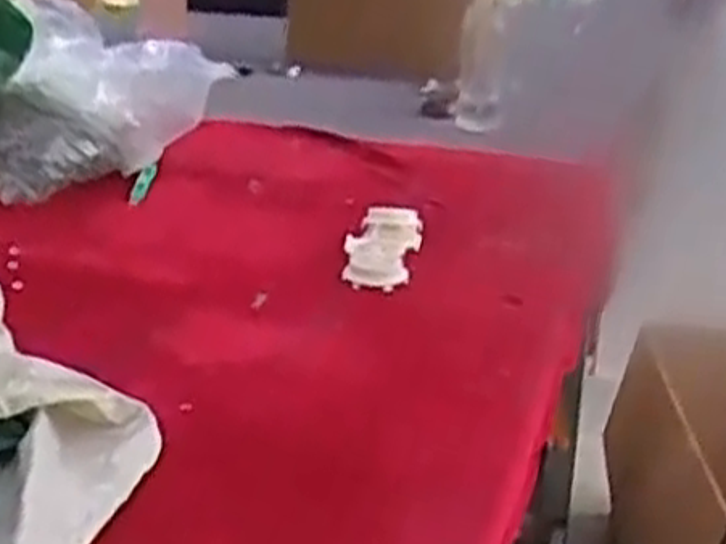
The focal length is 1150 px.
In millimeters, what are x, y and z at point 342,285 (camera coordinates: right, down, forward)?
(-20, 13, 1091)

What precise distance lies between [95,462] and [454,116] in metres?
1.467

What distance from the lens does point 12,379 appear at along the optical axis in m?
0.763

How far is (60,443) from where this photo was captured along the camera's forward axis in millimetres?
744

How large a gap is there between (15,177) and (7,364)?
58.6 cm

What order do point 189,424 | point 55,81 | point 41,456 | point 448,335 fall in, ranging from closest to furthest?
point 41,456
point 189,424
point 448,335
point 55,81

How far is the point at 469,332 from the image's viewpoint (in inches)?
43.34

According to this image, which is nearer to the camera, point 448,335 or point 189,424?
point 189,424

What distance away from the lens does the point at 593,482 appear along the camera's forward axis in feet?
8.979

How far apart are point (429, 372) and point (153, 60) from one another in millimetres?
786

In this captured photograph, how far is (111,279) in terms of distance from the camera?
0.981 meters

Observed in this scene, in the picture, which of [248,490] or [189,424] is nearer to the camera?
[248,490]

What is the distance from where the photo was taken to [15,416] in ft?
2.491

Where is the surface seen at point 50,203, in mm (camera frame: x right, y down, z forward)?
(-359, -78, 1332)

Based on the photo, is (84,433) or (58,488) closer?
(58,488)

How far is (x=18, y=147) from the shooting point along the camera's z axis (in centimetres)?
133.8

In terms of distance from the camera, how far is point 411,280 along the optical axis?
1.111m

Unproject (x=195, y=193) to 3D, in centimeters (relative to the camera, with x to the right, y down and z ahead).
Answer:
(-20.8, -9.6, 143.9)

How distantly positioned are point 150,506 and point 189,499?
2.3cm

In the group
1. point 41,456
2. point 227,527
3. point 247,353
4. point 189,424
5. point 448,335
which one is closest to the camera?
point 227,527

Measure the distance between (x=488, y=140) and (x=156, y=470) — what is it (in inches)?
55.75

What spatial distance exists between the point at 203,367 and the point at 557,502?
1.036 metres

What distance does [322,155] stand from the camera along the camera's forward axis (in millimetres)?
1528
